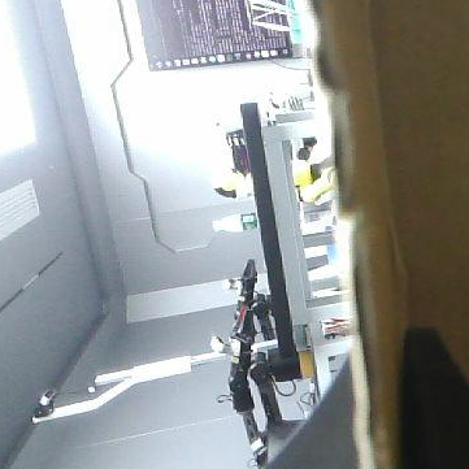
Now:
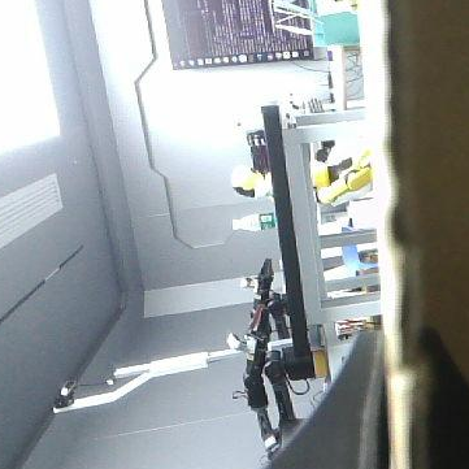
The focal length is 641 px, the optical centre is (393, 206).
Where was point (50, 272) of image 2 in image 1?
[28, 279]
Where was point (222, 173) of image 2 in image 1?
[203, 174]
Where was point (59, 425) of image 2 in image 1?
[39, 435]
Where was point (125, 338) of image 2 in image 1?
[107, 344]
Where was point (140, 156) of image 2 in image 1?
[119, 160]
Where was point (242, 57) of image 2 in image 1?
[220, 57]
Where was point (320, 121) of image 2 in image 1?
[300, 118]
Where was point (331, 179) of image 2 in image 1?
[314, 178]
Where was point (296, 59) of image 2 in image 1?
[275, 57]
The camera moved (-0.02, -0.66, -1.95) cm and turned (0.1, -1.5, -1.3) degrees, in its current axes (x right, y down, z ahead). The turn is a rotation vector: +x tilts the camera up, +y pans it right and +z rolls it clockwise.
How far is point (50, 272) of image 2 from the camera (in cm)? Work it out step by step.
Same point in image 1: (28, 279)
Lens distortion: small
Without the rotation = (28, 279) rotated by (-0.1, 1.5, 1.3) degrees = (48, 271)
Disparity in x = 48 - 50 = -2 px, too small to triangulate
Depth by eye ~ 401.3 cm
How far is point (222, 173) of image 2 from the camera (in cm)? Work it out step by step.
Same point in image 1: (203, 174)
Lens distortion: small
Without the rotation = (203, 174) rotated by (-0.1, 1.5, 1.3) degrees = (222, 171)
Disparity in y = 171 - 173 = -2 px, too small to triangulate
Depth by eye ~ 475.8 cm
